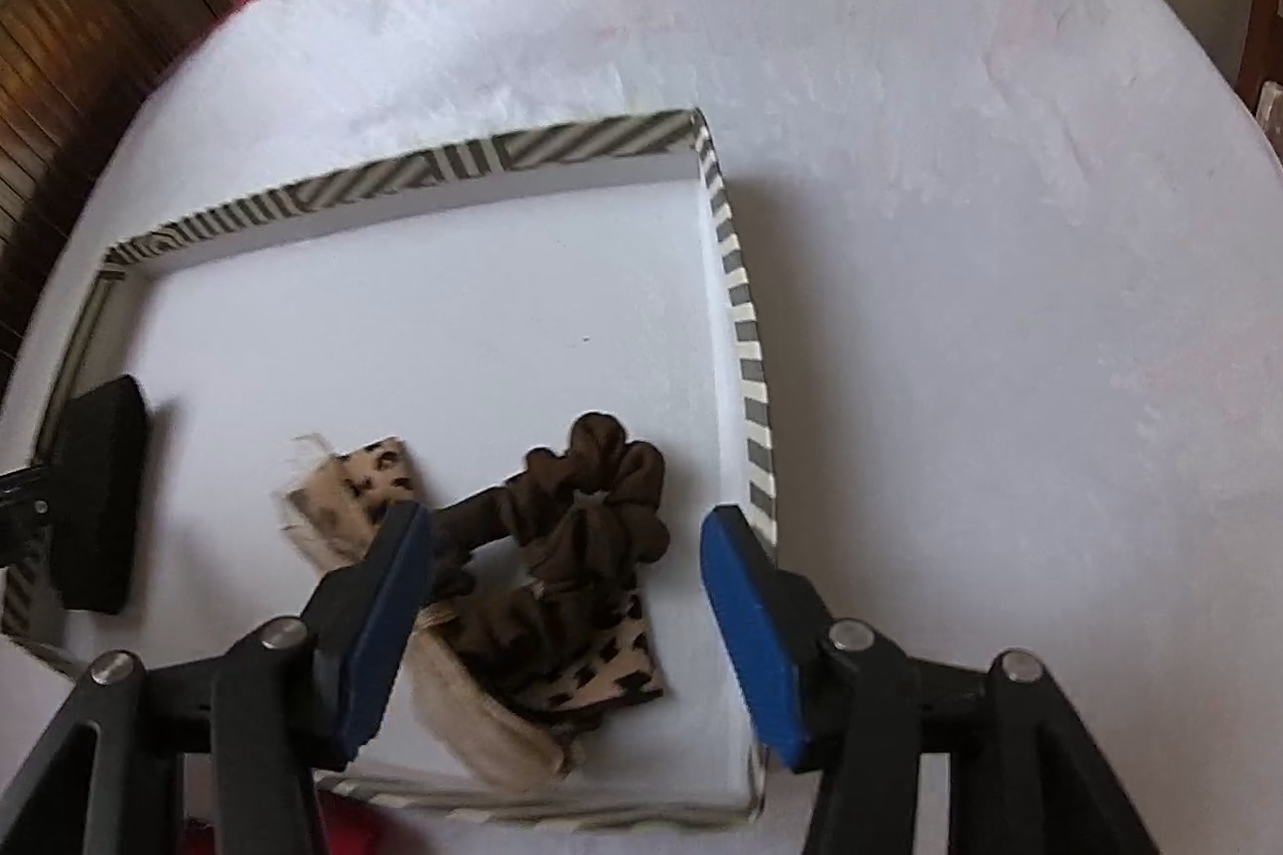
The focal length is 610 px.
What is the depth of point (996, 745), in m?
0.047
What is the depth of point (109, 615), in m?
0.206
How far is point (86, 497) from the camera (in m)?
0.206
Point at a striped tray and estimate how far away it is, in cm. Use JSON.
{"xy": [629, 148], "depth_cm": 22.5}
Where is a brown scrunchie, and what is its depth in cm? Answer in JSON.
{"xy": [579, 515], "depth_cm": 15.8}
